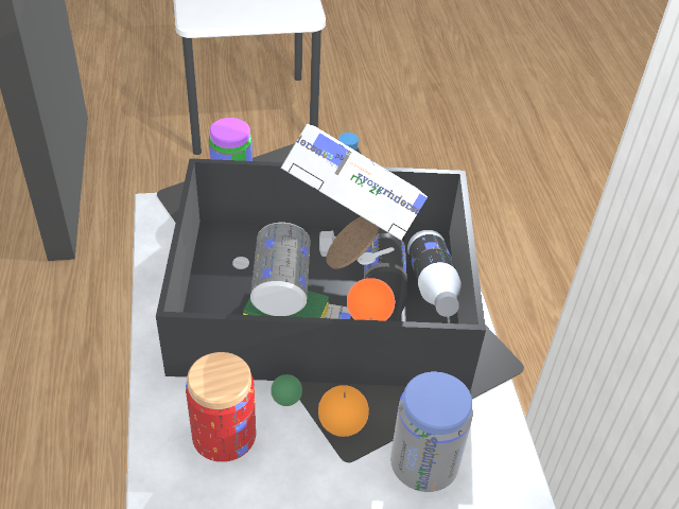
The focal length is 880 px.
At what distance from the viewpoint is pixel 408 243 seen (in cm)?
128.4

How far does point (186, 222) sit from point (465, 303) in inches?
15.63

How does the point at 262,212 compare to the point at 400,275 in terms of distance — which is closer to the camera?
the point at 400,275

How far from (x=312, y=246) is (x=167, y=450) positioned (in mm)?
392

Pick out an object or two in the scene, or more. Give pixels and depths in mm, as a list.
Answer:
- jar (431, 431): 956 mm
- coaster (351, 243): 1189 mm
- box (354, 181): 1050 mm
- can (280, 269): 1137 mm

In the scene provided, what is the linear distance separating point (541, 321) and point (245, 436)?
4.986 feet

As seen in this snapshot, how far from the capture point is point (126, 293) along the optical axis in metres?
2.412

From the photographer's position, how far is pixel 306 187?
1.295 m

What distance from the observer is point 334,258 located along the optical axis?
1.196 m

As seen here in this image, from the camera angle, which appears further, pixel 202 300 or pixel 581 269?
pixel 581 269

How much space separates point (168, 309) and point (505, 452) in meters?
0.455

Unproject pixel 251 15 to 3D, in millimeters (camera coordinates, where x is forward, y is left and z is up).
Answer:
(2583, 257, 703)

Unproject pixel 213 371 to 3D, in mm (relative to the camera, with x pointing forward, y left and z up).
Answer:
(1003, 143, -134)

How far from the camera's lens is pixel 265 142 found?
2902mm

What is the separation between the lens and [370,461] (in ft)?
3.518

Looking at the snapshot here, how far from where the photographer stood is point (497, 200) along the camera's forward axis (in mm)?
2749

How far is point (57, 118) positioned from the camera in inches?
93.45
